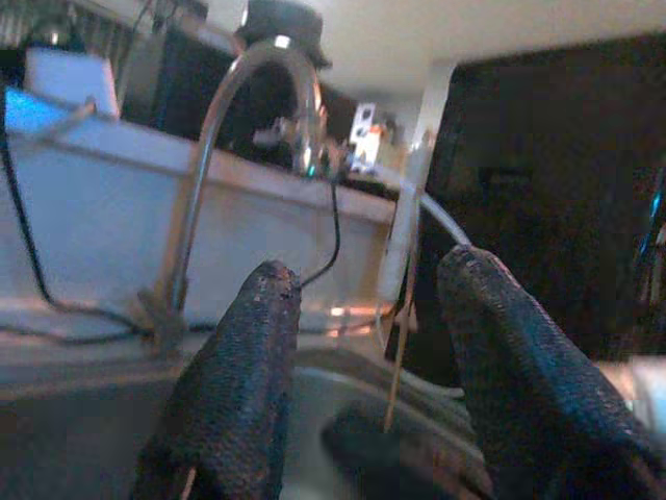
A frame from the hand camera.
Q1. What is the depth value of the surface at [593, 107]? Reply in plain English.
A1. In this image, the depth of the surface at [593, 107] is roughly 43.4 centimetres.

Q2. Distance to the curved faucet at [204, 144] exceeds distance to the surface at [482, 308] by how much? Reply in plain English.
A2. The distance from the camera to the curved faucet at [204, 144] minus the distance to the surface at [482, 308] comes out to 35.2 centimetres.

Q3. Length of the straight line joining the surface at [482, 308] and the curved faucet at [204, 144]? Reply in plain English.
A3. In the real scene, the surface at [482, 308] and the curved faucet at [204, 144] are separated by 40.4 centimetres, point to point.

